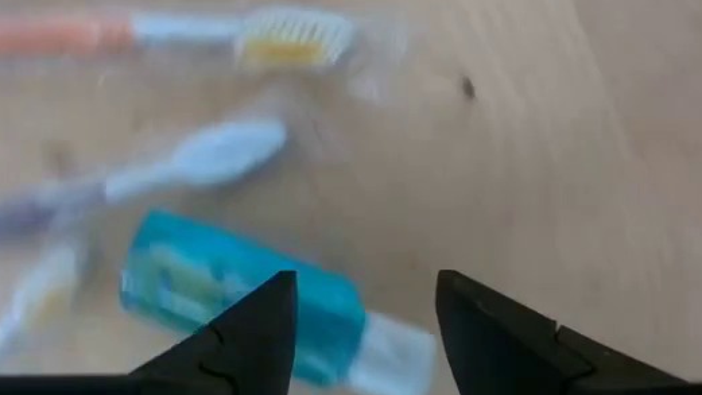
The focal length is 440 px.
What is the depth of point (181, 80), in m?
0.14
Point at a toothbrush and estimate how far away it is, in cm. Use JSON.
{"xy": [287, 37], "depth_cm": 13.2}
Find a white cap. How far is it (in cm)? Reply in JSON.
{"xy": [390, 376], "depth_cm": 14.0}
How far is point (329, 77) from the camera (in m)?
0.13
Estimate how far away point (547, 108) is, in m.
0.12
